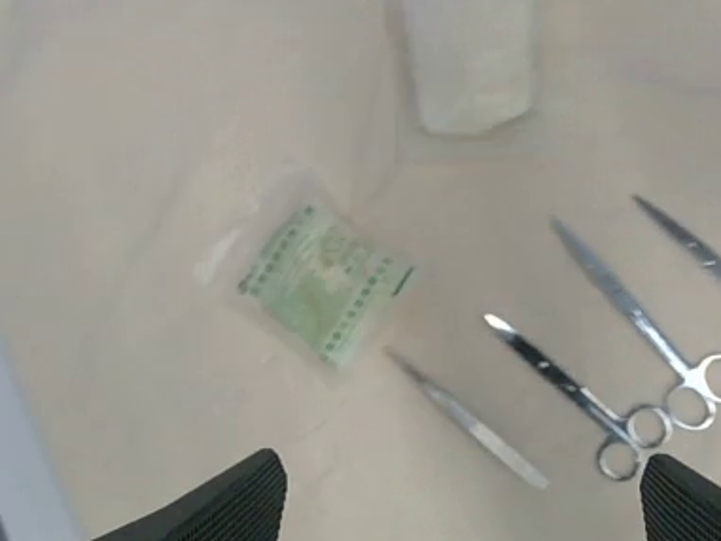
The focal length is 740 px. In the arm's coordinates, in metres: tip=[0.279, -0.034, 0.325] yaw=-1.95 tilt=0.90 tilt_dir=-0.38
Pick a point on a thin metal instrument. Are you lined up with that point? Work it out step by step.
Thin metal instrument: pixel (436, 392)
Spot straight below the gripper: (470, 414)
Gap right in the picture: about -0.021 m
Gap up in the picture: about 0.013 m
Picture right, in the arm's axes = (cos(yaw), sin(yaw)) = (cos(-1.95), sin(-1.95)) = (-0.370, -0.929)
Picture up, in the arm's axes = (-sin(yaw), cos(yaw)) = (0.929, -0.370)
Move = gap right * picture right + gap up * picture up = -0.021 * (-0.370, -0.929) + 0.013 * (0.929, -0.370) = (0.020, 0.015) m
Goal = tip + move = (0.279, -0.034) + (0.020, 0.015) = (0.299, -0.019) m
Length of the move = sqrt(0.020^2 + 0.015^2) = 0.025 m
Lined up (within 0.02 m)? 0.025 >= 0.02, so no
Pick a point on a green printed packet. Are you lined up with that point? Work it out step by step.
Green printed packet: pixel (322, 279)
Spot straight below the gripper: (470, 414)
Gap right in the picture: about -0.087 m
Gap up in the picture: about 0.081 m
Picture right, in the arm's axes = (cos(yaw), sin(yaw)) = (cos(-1.95), sin(-1.95)) = (-0.370, -0.929)
Picture up, in the arm's axes = (-sin(yaw), cos(yaw)) = (0.929, -0.370)
Move = gap right * picture right + gap up * picture up = -0.087 * (-0.370, -0.929) + 0.081 * (0.929, -0.370) = (0.107, 0.051) m
Goal = tip + move = (0.279, -0.034) + (0.107, 0.051) = (0.386, 0.017) m
Length of the move = sqrt(0.107^2 + 0.051^2) = 0.119 m
Lined up (within 0.02 m)? 0.119 >= 0.02, so no
